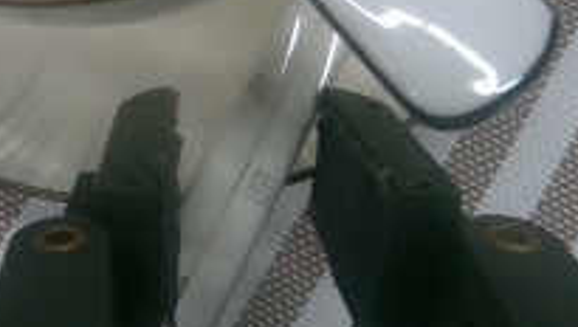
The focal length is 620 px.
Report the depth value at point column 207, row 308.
Approx. 3.7 in
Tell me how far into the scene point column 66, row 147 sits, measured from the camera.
Approx. 4.7 in
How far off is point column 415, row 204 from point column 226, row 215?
Approx. 1.2 in
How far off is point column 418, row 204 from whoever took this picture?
Approx. 2.9 in
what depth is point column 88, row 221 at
Approx. 2.7 in
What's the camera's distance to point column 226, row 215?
Approx. 3.7 in
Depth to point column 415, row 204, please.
Approx. 2.9 in
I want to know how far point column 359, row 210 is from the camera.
Approx. 3.2 in
